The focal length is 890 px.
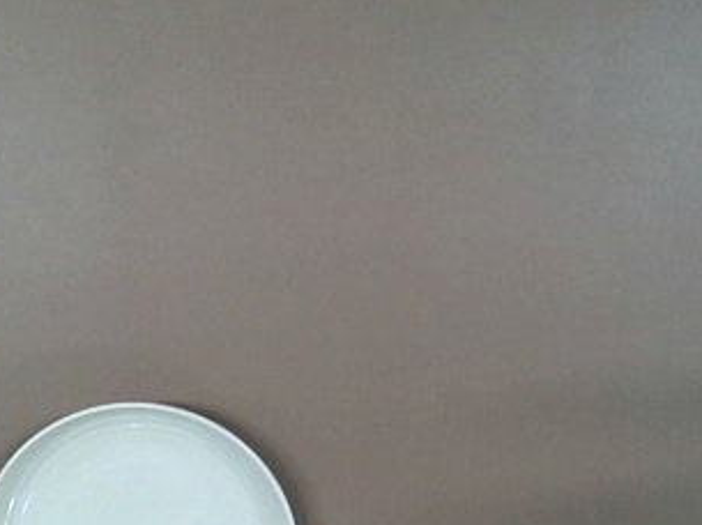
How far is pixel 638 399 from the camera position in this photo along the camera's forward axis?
55.7 cm

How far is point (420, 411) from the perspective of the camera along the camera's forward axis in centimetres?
54.8

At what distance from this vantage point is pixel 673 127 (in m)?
0.554

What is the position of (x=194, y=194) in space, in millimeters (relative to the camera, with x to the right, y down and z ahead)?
(-94, -40, 535)

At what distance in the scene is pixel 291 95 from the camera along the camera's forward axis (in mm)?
538

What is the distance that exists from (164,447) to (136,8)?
0.858 ft

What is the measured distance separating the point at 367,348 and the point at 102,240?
17.3 centimetres

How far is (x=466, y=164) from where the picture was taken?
21.51 inches

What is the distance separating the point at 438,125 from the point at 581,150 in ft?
0.281

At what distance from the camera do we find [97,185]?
1.743 ft

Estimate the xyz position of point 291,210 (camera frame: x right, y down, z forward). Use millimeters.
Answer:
(-37, -30, 540)

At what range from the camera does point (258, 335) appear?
0.540 meters

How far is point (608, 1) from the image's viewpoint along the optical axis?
55.0 cm

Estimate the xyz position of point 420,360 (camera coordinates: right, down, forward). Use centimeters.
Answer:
(4.1, 6.0, 54.7)

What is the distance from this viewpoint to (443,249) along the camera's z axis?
0.547m

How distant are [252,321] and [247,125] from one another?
116mm

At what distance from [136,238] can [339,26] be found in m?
0.172

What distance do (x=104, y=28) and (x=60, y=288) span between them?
6.11 inches
